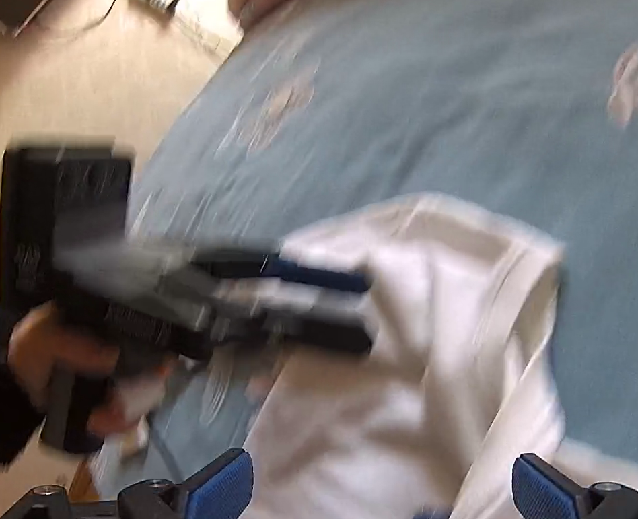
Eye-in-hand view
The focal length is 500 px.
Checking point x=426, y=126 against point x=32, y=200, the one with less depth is point x=32, y=200.
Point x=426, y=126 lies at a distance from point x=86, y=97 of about 163.2 cm.
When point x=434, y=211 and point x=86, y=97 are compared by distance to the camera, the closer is point x=434, y=211.
